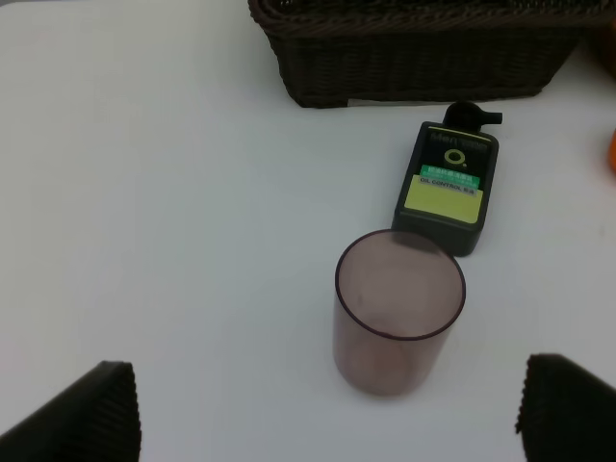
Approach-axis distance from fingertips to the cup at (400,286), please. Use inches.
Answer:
8.6 in
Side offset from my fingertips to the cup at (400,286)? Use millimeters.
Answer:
right 52 mm
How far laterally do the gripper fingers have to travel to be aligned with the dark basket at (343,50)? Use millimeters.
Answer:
right 23 mm
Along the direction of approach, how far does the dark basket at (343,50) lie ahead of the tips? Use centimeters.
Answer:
39.3 cm
